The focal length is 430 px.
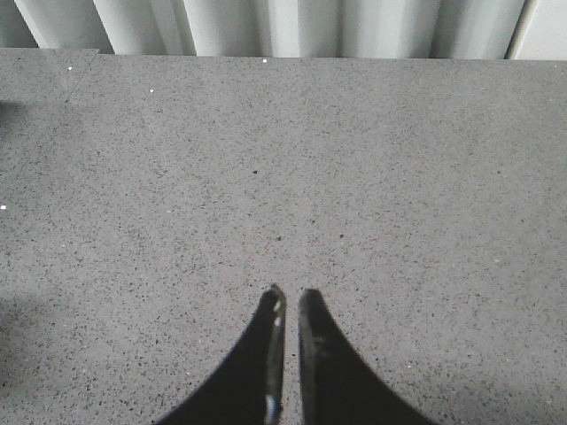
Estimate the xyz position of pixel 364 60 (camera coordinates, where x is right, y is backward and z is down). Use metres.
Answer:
(0.106, -0.594, -0.194)

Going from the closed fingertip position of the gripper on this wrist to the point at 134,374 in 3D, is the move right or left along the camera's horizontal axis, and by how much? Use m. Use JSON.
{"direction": "left", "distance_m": 0.122}

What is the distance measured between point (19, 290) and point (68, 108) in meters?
0.265

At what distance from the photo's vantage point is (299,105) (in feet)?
1.783

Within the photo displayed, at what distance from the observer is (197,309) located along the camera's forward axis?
0.378 m

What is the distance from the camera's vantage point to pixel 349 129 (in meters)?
0.510

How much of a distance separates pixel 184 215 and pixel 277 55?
11.62 inches

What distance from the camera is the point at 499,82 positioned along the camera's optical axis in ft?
1.785

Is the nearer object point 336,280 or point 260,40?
point 336,280

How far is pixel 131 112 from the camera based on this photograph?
1.820 ft

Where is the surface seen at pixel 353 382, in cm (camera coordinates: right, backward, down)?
(1.1, -7.1, 2.9)

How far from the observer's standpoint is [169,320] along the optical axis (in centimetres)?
37.3

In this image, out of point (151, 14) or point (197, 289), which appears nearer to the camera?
point (197, 289)

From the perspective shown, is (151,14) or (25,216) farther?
(151,14)

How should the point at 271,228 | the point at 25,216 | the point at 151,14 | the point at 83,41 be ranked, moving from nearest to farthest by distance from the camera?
the point at 271,228, the point at 25,216, the point at 151,14, the point at 83,41

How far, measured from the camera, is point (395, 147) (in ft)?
1.594

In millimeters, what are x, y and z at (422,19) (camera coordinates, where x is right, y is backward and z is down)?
(173, -558, -235)

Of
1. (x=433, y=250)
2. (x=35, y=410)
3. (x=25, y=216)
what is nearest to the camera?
(x=35, y=410)

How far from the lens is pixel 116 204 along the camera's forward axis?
460 millimetres

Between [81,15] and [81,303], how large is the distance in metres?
0.438

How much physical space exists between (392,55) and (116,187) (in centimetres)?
39.4

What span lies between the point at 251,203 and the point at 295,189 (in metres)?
0.049

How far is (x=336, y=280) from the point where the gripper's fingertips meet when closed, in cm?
27.6

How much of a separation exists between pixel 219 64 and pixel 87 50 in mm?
209

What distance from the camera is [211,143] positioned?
50.9 cm

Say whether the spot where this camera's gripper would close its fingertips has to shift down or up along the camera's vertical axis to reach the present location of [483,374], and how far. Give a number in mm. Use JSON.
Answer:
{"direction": "down", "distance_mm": 97}

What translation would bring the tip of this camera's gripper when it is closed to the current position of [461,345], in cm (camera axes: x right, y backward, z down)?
(13.7, -22.8, 8.1)
